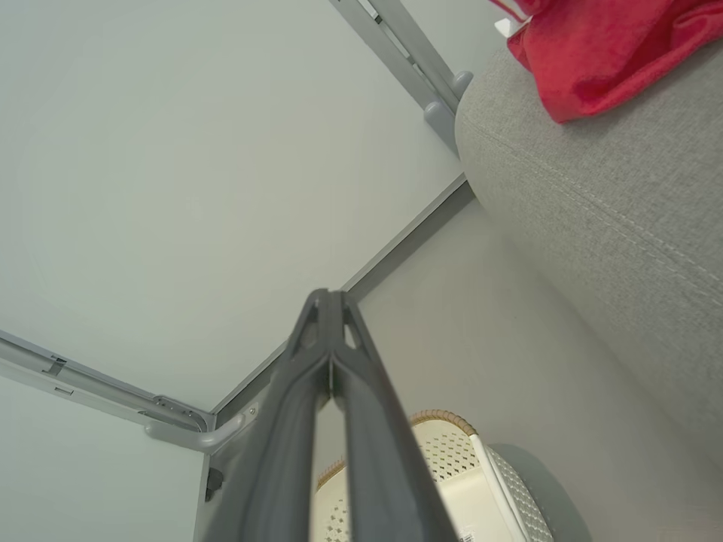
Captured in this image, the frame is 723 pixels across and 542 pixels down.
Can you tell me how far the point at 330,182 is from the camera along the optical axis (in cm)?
72.8

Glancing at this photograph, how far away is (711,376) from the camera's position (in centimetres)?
19.2

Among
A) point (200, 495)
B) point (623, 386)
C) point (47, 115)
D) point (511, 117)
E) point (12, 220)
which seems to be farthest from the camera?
point (200, 495)

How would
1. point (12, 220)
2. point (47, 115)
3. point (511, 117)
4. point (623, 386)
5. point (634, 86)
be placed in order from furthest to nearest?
point (12, 220) → point (47, 115) → point (623, 386) → point (511, 117) → point (634, 86)

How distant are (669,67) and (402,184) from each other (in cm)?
56.9

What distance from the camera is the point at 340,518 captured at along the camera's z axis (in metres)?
0.511

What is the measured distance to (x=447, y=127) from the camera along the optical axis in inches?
28.07

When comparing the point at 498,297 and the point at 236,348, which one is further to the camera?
the point at 236,348

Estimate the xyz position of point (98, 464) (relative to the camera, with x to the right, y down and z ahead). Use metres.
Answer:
(-0.537, 0.399, 0.685)

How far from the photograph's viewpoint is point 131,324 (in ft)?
2.616

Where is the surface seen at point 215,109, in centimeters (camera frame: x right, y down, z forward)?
(-25.2, -28.1, 61.1)

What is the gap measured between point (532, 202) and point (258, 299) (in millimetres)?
662

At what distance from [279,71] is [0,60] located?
1.447 ft

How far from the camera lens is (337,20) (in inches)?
23.16

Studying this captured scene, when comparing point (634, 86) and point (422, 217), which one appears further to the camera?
point (422, 217)

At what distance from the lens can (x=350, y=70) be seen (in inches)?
24.88

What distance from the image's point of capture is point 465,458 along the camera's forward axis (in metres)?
0.492

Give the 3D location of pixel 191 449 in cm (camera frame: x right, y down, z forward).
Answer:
(-42.1, 44.8, 87.0)

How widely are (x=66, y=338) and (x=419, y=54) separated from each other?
37.73 inches

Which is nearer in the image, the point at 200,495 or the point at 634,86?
the point at 634,86

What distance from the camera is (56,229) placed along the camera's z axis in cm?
64.8

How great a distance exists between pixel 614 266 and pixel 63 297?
3.071 feet

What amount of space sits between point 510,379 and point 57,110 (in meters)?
0.842
